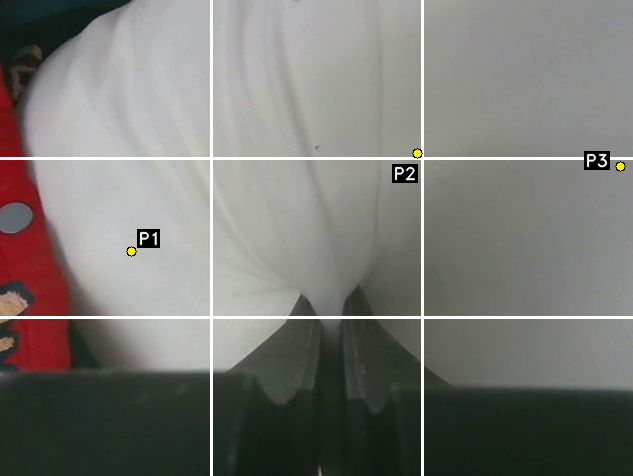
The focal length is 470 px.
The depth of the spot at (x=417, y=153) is 15.3 cm.
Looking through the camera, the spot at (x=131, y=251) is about 16.6 cm away.
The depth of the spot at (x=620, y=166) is 13.9 cm.
